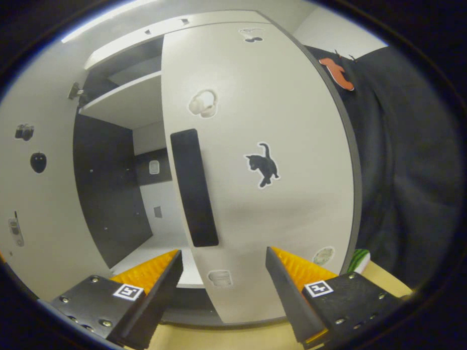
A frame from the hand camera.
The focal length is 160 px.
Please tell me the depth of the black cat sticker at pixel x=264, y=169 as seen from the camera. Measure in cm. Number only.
19
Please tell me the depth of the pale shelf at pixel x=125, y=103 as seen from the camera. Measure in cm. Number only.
29
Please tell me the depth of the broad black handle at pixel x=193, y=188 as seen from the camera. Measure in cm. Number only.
17
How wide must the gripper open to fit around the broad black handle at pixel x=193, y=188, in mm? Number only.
31
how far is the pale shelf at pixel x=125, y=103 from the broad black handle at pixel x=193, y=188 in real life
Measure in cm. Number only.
33
